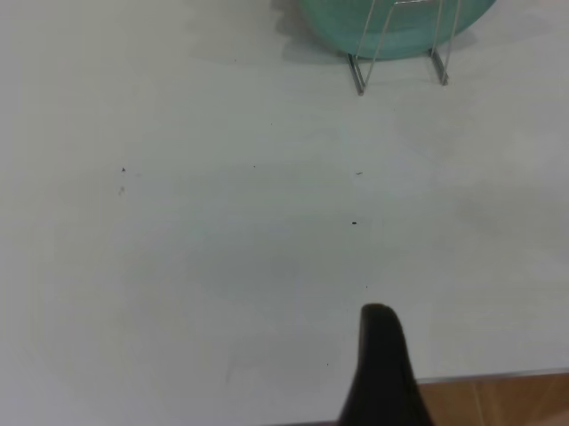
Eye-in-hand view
Farther one, the spot at pixel (41, 240) or the rack at (438, 67)?
the rack at (438, 67)
What distance separates the spot at pixel (88, 395) from the rack at (438, 67) in cm?
44.3 centimeters
From where the camera stands, is the spot at pixel (118, 14) or the spot at pixel (244, 181) closer?
the spot at pixel (244, 181)
How far off is the spot at pixel (244, 181) from the spot at pixel (41, 240) in cm?
18.1 centimeters
